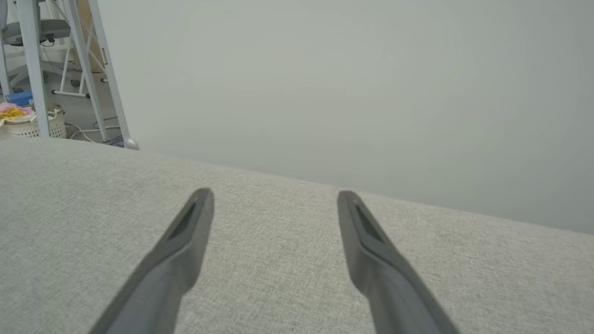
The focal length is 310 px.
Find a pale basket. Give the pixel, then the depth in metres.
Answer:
(27, 126), 1.152 metres

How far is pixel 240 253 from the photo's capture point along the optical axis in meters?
0.218

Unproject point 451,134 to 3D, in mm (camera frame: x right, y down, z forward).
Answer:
(223, -48, 477)

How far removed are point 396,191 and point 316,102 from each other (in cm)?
20.2

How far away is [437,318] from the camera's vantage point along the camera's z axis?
6.5cm

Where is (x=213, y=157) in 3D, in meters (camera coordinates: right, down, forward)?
(-0.180, -0.020, 0.659)

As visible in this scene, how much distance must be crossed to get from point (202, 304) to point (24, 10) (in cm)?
118.9

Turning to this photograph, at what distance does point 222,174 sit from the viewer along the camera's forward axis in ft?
1.113

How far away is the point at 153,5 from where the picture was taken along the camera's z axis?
54.8cm

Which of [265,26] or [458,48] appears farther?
[265,26]

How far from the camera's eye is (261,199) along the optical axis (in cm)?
28.9

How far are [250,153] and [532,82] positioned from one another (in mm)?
446

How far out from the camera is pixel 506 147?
1.510 ft

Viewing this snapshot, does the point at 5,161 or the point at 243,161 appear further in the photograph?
the point at 243,161

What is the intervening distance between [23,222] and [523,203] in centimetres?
61.6

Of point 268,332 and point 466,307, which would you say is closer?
point 268,332

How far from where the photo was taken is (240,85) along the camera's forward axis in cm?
56.2

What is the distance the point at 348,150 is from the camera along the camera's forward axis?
1.786 ft
